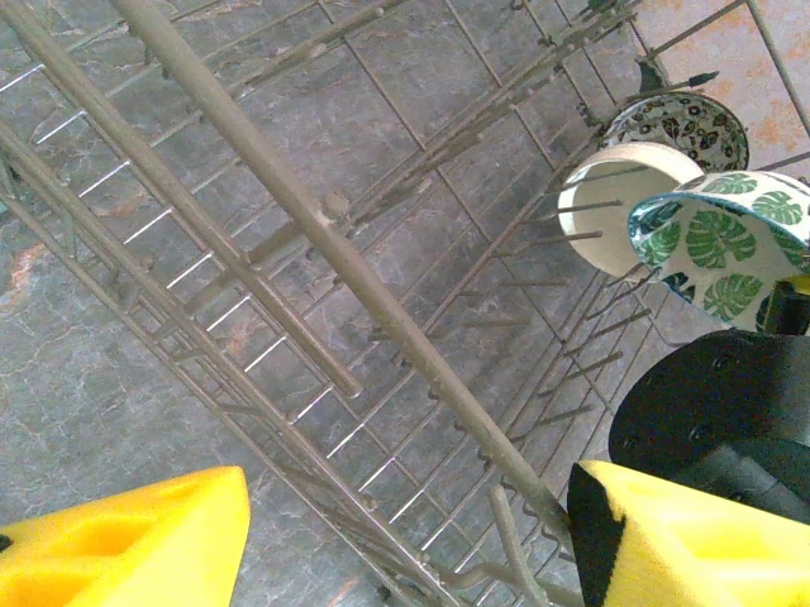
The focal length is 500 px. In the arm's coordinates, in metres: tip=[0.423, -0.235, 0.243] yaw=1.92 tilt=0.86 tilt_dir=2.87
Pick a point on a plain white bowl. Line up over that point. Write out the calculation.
Plain white bowl: pixel (620, 204)
Spot straight below the gripper: (186, 439)
Error right in the picture ~ 0.288 m
Error up in the picture ~ 0.170 m
Picture right, in the arm's axes = (cos(yaw), sin(yaw)) = (cos(1.92), sin(1.92)) = (-0.342, 0.940)
Picture up, in the arm's axes = (-sin(yaw), cos(yaw)) = (-0.940, -0.342)
Move = error right * picture right + error up * picture up = 0.288 * (-0.342, 0.940) + 0.170 * (-0.940, -0.342) = (-0.258, 0.213) m
New position = tip + move = (0.423, -0.235) + (-0.258, 0.213) = (0.165, -0.022) m
Length of the move = sqrt((-0.258)**2 + 0.213**2) = 0.335 m
Lined up before the move (within 0.02 m)? 0.335 >= 0.02, so no
